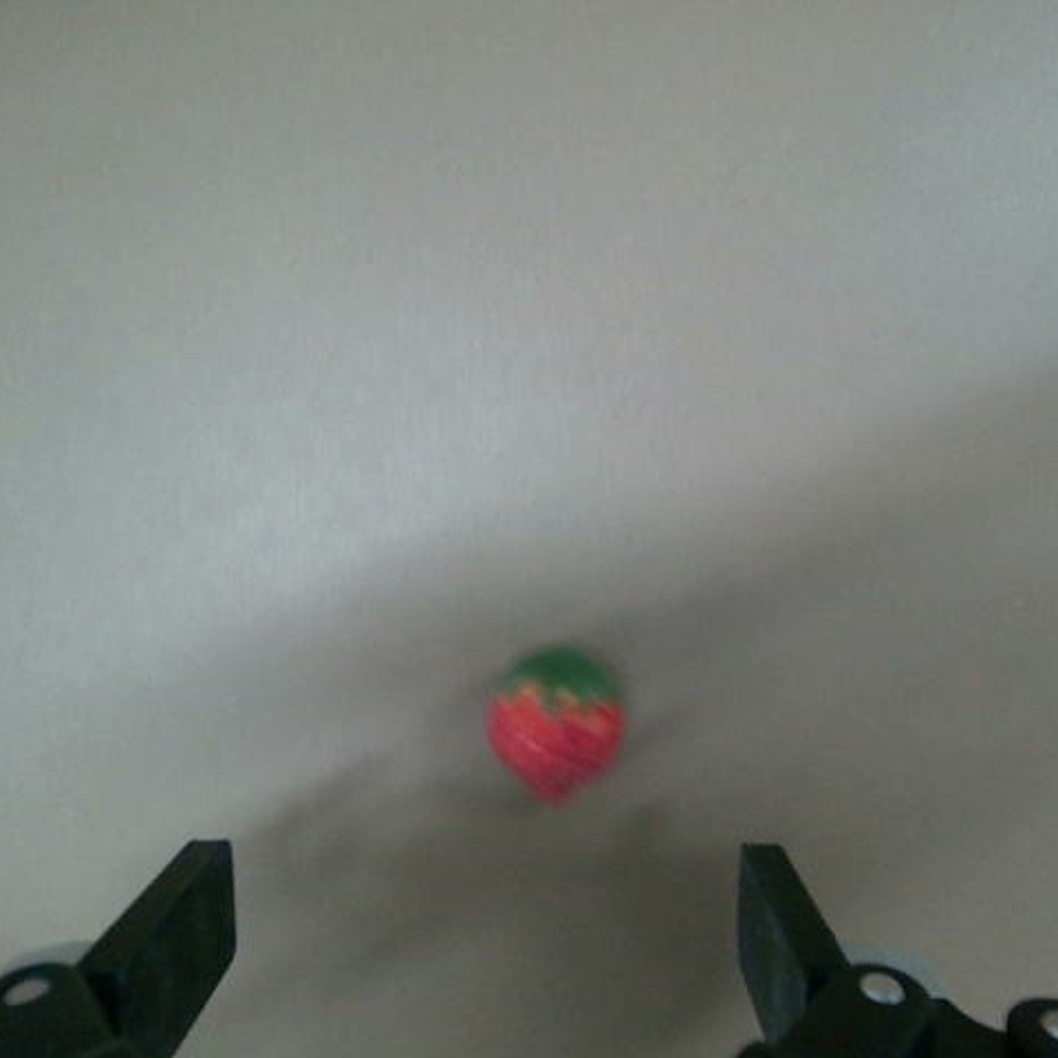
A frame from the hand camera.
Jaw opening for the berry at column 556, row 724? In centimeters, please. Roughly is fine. approximately 3 cm
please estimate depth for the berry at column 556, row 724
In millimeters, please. approximately 197 mm
